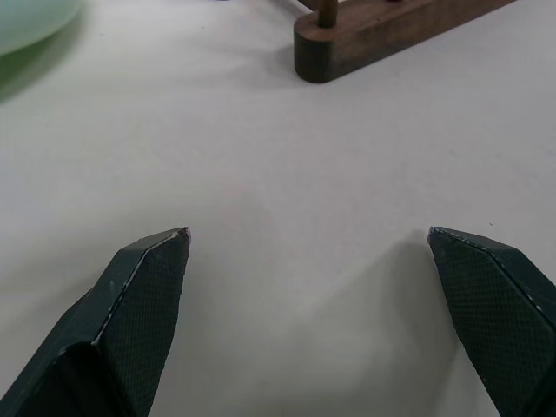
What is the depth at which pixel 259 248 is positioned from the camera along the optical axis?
4.14 inches

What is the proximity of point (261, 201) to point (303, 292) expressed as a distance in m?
0.03

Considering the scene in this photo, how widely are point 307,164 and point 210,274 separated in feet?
0.17

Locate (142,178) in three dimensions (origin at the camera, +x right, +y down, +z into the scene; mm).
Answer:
(-48, -11, 120)

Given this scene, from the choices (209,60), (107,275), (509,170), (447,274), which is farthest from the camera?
(209,60)

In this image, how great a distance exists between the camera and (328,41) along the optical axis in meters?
0.14

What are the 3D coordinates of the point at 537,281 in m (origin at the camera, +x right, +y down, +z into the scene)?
(0.050, 0.014, 0.066)

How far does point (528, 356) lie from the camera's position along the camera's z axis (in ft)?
0.20

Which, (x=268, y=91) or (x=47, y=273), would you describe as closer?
(x=47, y=273)

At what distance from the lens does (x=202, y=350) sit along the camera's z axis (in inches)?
3.49

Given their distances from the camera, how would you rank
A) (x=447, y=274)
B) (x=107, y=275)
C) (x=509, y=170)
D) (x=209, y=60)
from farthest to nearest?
1. (x=209, y=60)
2. (x=509, y=170)
3. (x=447, y=274)
4. (x=107, y=275)

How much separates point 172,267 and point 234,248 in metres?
0.02

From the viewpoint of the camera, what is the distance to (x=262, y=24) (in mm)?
172

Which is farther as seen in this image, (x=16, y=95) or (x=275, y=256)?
(x=16, y=95)

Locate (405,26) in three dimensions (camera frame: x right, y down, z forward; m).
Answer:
(0.056, -0.082, 0.153)

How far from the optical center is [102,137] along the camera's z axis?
0.432 feet

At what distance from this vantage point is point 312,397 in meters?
0.08

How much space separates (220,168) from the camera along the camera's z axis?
12.2 cm

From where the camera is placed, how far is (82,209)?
0.11 m

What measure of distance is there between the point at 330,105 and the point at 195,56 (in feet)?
0.23

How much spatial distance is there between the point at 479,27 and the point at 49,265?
0.20 metres

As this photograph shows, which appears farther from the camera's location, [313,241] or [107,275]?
[313,241]

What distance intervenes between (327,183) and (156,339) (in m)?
0.07
